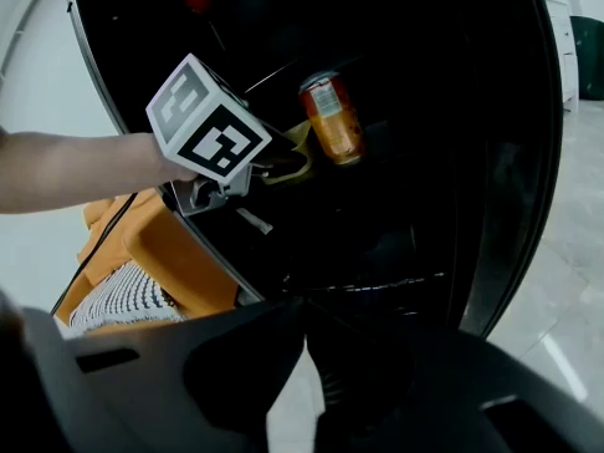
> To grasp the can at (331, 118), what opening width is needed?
Maybe 5.7 cm.
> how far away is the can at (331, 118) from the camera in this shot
Its depth is about 21.6 cm.
